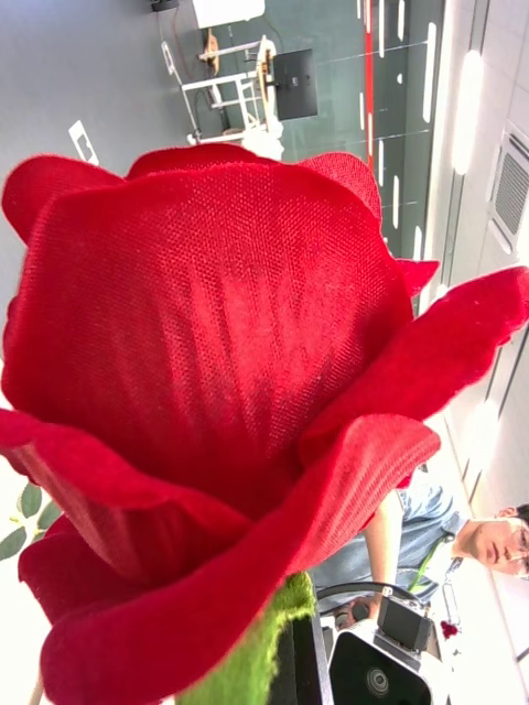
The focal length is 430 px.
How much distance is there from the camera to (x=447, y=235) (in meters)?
5.61

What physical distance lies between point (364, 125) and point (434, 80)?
36.77 inches

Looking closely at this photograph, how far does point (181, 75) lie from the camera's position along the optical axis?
12.711 ft

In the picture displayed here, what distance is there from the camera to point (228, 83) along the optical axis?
4.79 meters

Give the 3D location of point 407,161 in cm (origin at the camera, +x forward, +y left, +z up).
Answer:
(581.3, -196.3, 259.7)

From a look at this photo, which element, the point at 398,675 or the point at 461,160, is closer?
the point at 398,675

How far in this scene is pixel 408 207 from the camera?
6168 mm

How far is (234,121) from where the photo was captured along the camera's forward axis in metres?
5.28

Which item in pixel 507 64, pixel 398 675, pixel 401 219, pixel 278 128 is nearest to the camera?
pixel 398 675

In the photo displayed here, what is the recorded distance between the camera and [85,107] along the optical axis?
217.7 cm

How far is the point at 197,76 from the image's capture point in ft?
14.52

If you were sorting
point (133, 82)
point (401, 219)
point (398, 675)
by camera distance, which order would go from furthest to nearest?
point (401, 219), point (133, 82), point (398, 675)

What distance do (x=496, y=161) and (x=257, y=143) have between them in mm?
2430

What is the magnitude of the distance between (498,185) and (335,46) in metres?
2.63

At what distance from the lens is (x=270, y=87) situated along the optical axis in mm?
3924

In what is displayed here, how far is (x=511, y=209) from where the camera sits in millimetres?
3843

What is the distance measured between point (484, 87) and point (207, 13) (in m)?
2.98

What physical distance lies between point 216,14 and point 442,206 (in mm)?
3531

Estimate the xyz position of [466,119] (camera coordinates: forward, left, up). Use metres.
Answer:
(4.636, -2.217, 2.535)

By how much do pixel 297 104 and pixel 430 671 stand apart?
4450mm

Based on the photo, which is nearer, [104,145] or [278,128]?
[104,145]

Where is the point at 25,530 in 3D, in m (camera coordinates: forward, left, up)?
(0.482, 0.266, -0.200)

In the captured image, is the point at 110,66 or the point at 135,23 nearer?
the point at 110,66
